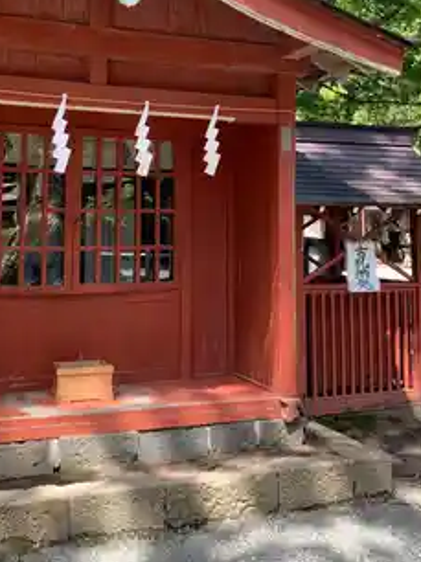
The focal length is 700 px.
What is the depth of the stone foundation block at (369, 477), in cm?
512.5
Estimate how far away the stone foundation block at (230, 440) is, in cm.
539.5
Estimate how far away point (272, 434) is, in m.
5.484
